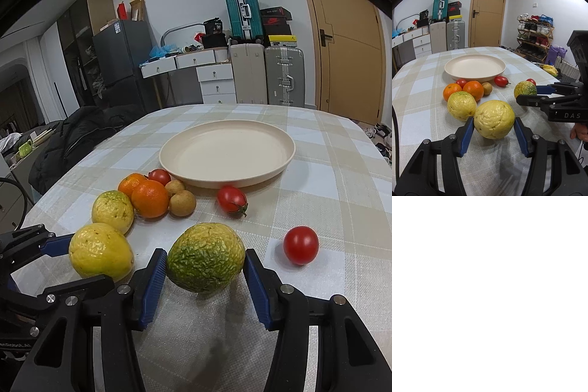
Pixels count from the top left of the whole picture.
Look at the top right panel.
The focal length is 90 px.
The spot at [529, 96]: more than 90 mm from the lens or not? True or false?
true
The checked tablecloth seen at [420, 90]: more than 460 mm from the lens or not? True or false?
false
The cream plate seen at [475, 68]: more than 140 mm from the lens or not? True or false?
true
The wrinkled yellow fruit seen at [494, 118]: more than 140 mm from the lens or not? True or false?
false
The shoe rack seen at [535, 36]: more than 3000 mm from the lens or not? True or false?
false
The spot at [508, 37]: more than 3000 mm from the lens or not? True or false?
false
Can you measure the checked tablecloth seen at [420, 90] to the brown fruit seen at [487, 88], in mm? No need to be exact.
Looks like 186 mm.
